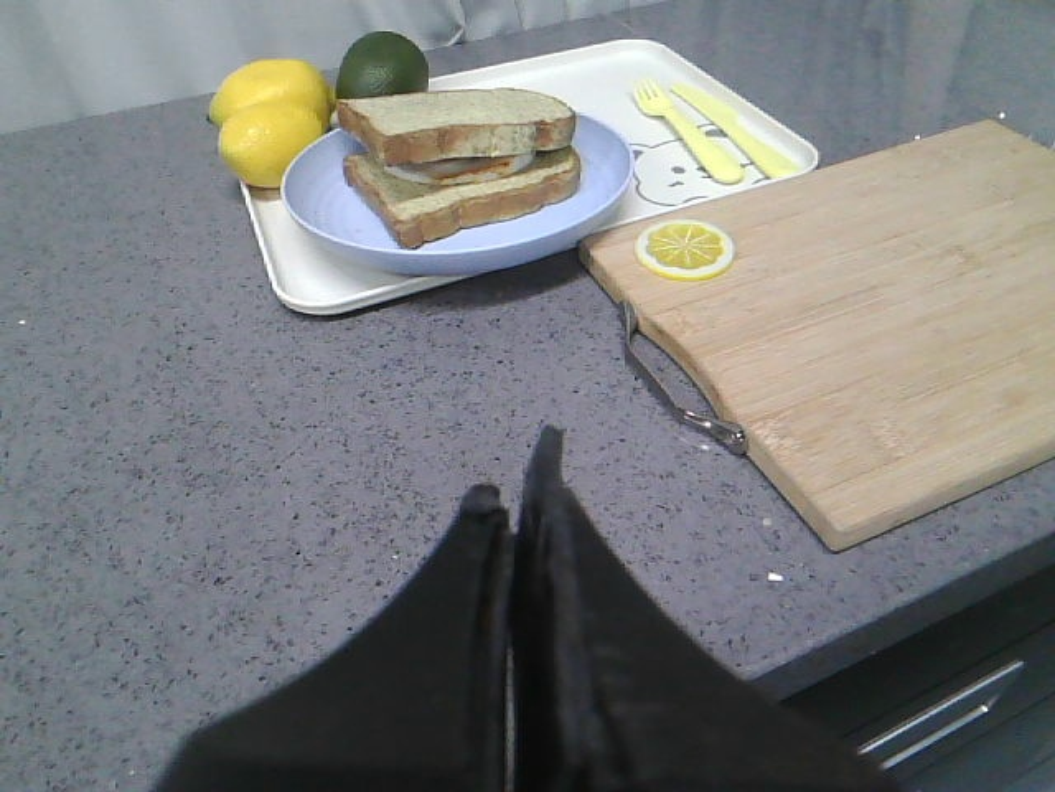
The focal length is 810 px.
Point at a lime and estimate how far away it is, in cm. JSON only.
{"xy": [381, 61], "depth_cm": 59.6}
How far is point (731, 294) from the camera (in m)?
0.444
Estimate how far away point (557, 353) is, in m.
0.439
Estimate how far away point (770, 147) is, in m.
0.583
